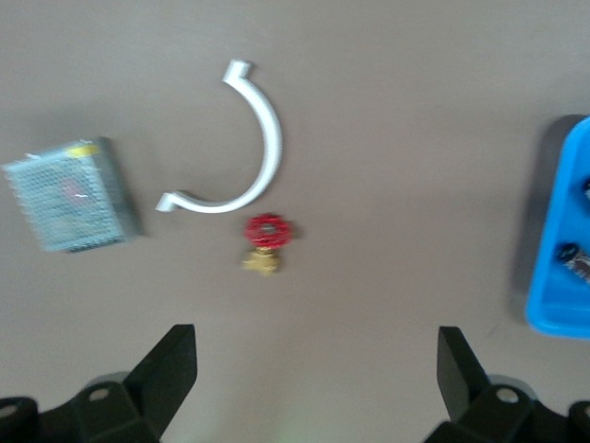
If the image were flipped top-to-bottom, would the white curved clamp at <236, 80> lie to the right or left of the dark brown cylindrical electrolytic capacitor at <570, 254>?
1: right 2: left
2
If the image were flipped vertically, which would be further left, the white curved clamp at <236, 80> or the dark brown cylindrical electrolytic capacitor at <570, 254>?
1: the dark brown cylindrical electrolytic capacitor 2: the white curved clamp
2
If the photo is rotated 90 degrees clockwise, which ends up farther right: the dark brown cylindrical electrolytic capacitor at <570, 254> or the white curved clamp at <236, 80>?
1: the dark brown cylindrical electrolytic capacitor 2: the white curved clamp
2
